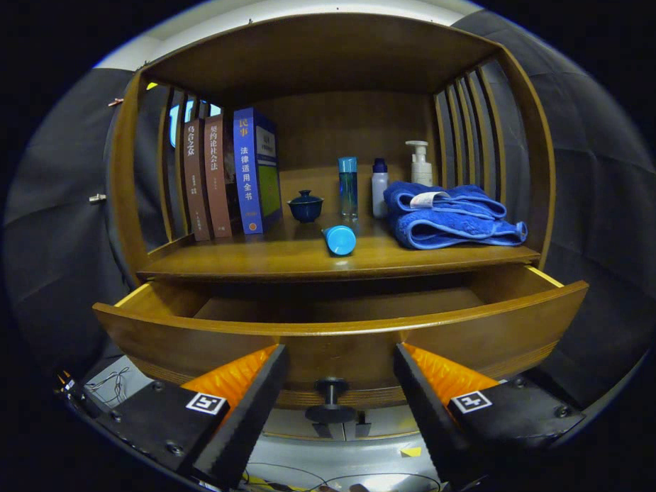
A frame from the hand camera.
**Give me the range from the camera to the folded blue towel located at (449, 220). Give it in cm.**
23.3 cm

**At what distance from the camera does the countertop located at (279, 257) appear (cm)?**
25.7 cm

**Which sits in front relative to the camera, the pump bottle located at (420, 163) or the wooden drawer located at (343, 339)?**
The wooden drawer

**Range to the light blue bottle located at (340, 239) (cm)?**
24.0 cm

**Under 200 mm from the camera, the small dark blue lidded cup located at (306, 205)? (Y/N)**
N

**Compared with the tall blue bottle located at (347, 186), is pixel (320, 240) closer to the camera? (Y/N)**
Y

